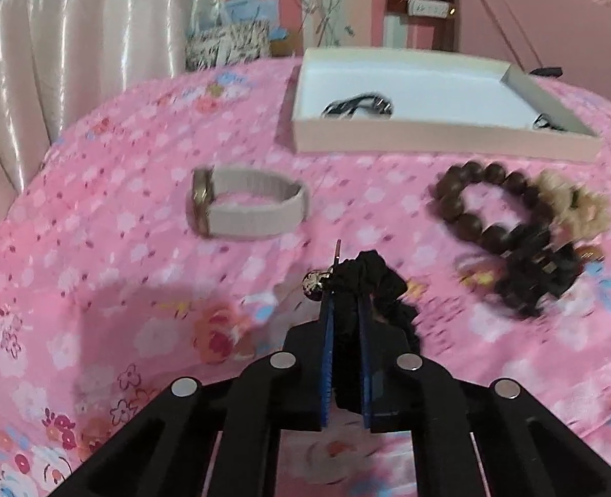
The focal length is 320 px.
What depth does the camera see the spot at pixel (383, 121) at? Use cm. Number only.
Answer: 22.9
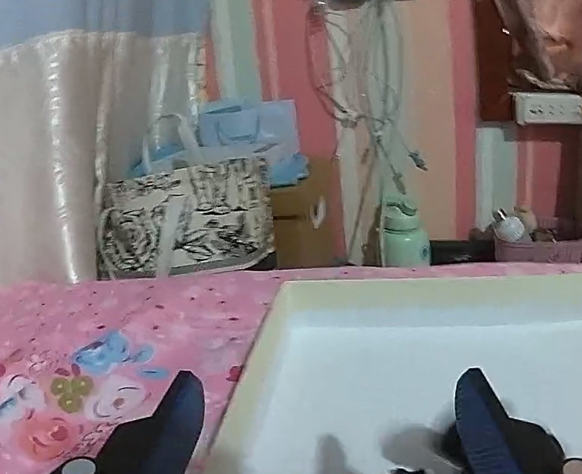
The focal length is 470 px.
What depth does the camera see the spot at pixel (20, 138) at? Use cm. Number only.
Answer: 43.0
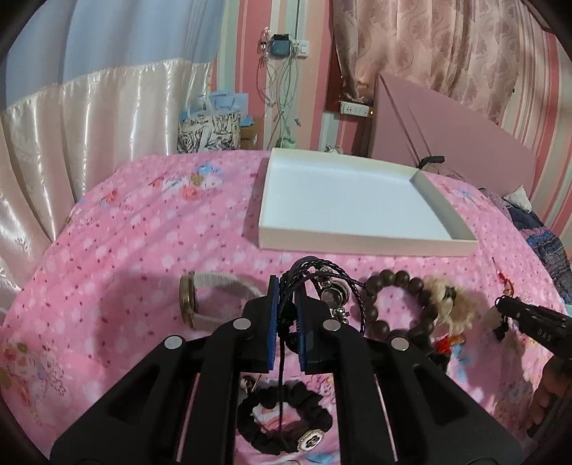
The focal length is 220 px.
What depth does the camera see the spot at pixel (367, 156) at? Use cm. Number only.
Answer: 106.3
